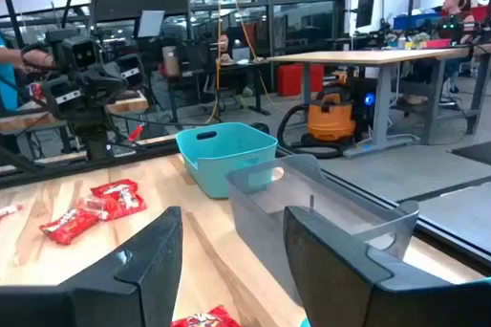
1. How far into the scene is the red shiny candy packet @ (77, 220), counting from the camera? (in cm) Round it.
47
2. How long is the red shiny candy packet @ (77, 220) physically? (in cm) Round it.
7
